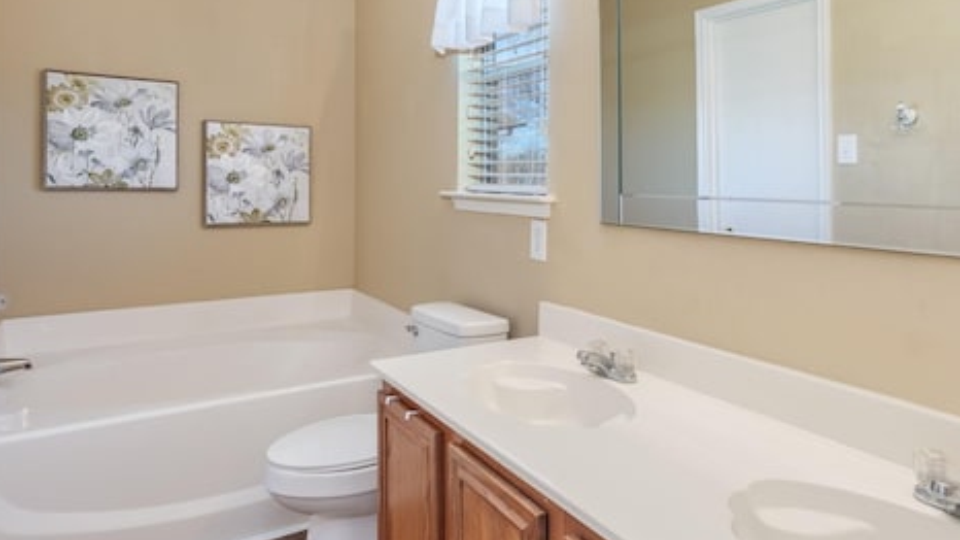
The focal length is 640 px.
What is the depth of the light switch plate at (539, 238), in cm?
199.4
